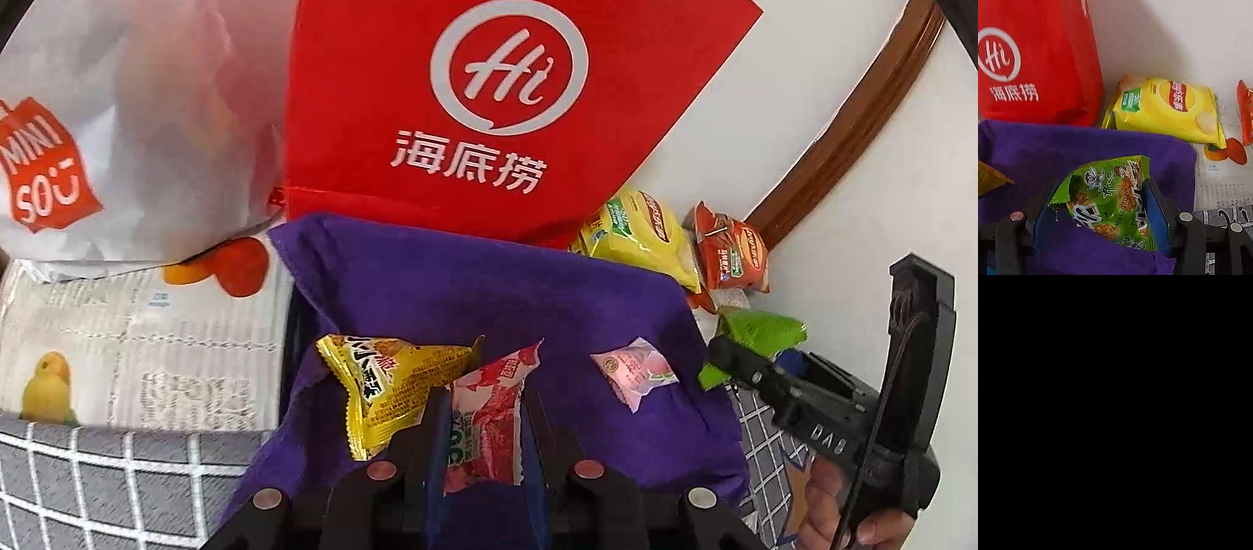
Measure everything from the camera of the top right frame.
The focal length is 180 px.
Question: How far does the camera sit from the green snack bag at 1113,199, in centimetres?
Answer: 9.5

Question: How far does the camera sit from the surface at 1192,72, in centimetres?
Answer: 30.1

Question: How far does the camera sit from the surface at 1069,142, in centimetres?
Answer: 25.3

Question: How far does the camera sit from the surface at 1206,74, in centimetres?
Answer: 30.0

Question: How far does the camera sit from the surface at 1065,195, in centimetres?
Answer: 8.7

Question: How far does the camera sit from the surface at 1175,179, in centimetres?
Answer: 19.8

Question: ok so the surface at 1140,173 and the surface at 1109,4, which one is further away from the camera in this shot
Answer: surface at 1109,4

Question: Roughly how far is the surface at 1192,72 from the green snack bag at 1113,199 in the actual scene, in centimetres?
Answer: 29.7

